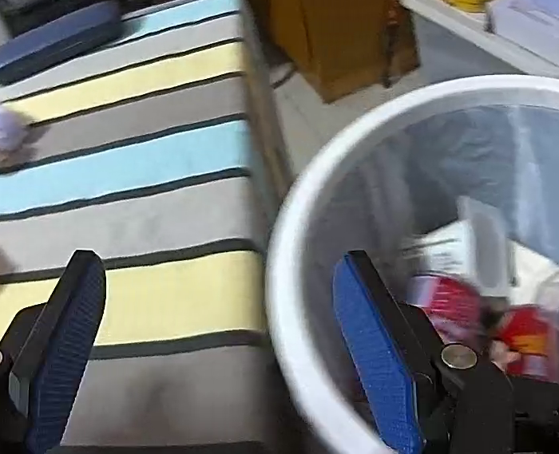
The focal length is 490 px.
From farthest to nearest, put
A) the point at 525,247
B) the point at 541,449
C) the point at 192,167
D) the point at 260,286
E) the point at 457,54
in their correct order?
1. the point at 457,54
2. the point at 525,247
3. the point at 192,167
4. the point at 260,286
5. the point at 541,449

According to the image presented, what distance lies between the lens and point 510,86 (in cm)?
25.8

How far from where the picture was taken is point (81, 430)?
0.186 m

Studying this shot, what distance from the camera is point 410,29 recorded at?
3.268 ft

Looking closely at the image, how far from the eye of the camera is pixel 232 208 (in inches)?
10.03

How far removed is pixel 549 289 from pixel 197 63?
0.301 meters

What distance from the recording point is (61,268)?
24.7cm

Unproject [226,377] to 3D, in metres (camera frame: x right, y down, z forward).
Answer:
(-0.020, 0.063, 0.196)

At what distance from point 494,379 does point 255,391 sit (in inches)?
5.11

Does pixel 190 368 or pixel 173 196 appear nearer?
pixel 190 368

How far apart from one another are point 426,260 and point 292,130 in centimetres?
79.9

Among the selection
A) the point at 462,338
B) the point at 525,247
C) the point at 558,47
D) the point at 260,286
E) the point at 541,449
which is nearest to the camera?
the point at 541,449

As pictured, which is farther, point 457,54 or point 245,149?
point 457,54

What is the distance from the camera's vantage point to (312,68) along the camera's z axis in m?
1.021

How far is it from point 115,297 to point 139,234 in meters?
0.040

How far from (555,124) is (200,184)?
21.5cm

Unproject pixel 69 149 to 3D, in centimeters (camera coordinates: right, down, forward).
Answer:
(-14.5, -5.1, 31.5)

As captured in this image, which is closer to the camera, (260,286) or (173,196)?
(260,286)

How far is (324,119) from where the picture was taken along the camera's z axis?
1.057 meters

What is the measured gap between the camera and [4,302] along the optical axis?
236 millimetres

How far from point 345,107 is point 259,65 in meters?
0.707

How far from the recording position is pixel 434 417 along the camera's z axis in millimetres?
71

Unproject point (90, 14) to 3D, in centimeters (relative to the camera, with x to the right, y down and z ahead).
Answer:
(-17.6, -19.7, 40.5)
